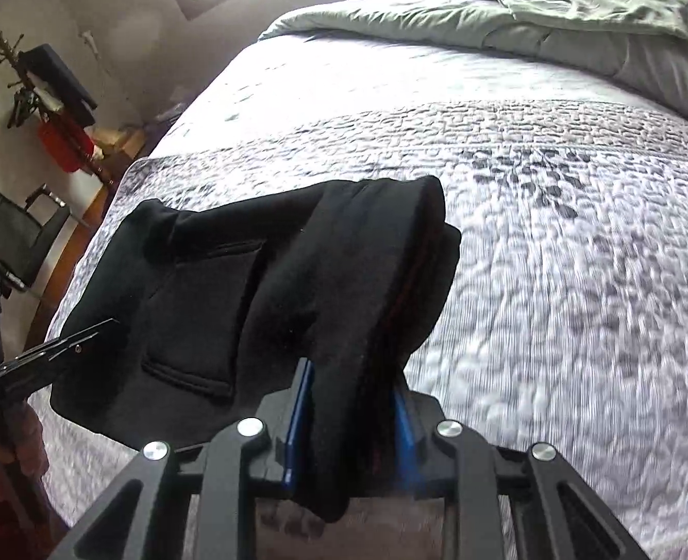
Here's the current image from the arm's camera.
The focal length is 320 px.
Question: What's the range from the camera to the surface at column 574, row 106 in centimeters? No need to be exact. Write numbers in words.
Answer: Thirty-six centimetres.

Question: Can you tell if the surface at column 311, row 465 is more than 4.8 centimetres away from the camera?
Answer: Yes.

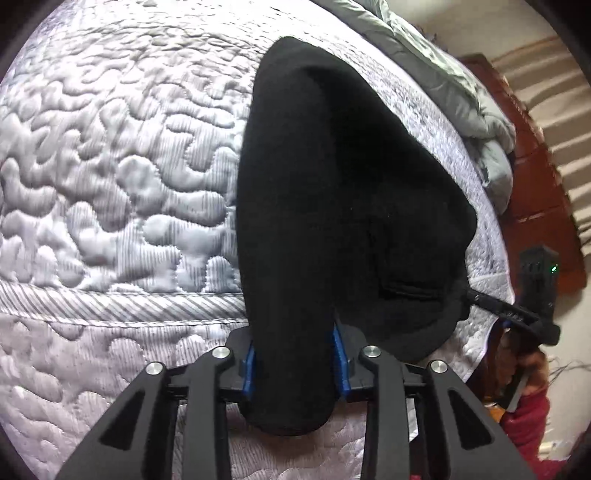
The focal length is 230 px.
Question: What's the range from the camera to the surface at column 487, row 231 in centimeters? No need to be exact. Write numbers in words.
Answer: Fifty-one centimetres.

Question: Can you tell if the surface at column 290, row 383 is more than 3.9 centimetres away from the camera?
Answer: Yes.

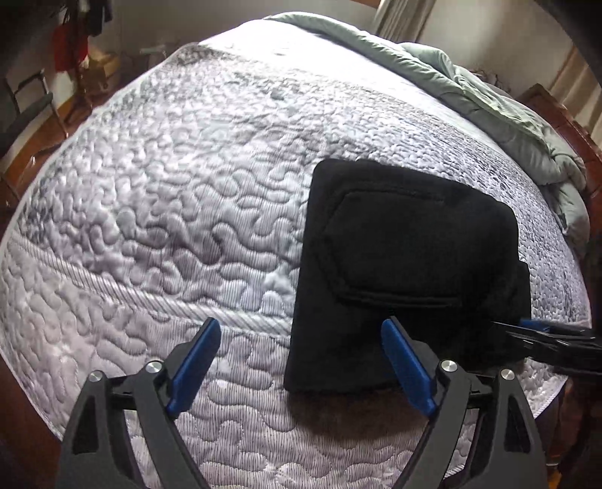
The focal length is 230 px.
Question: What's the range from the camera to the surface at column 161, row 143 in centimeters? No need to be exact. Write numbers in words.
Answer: Twenty-two centimetres.

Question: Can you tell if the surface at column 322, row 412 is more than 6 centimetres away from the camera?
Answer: Yes.

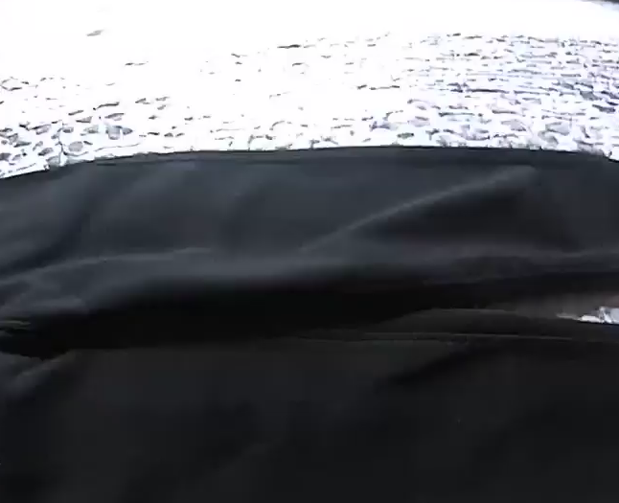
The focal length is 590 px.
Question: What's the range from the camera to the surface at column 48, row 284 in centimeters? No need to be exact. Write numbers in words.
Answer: Thirty-four centimetres.

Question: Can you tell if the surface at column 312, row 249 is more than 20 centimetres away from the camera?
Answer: Yes.

